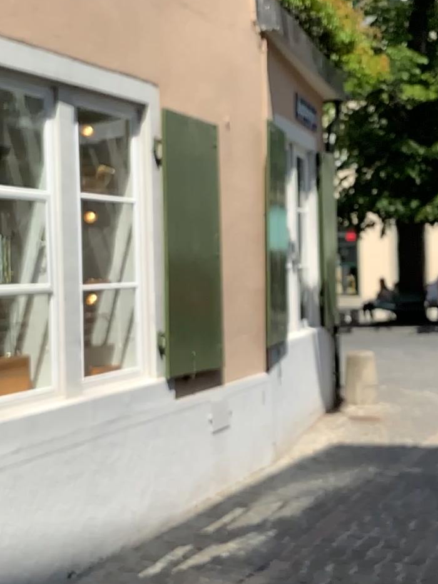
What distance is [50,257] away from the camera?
4.90 metres

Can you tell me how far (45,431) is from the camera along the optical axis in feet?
14.6

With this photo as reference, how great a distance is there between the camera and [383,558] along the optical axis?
4799 millimetres

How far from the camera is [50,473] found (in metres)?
4.55

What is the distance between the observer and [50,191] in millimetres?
4916
